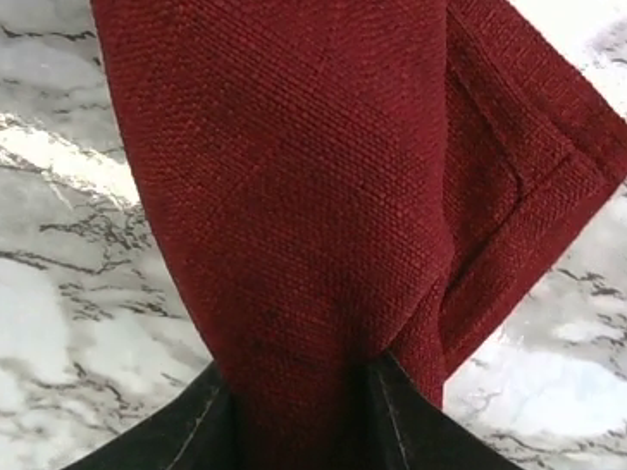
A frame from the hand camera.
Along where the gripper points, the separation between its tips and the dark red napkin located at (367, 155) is 1 cm.
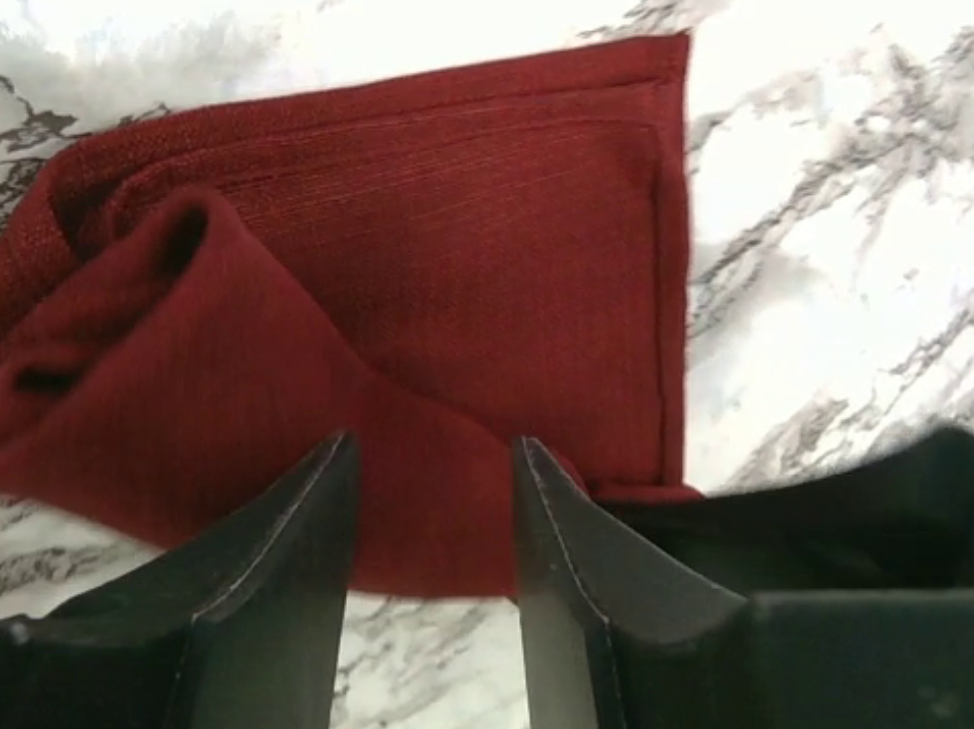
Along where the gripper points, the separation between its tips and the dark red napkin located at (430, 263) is 6 cm.
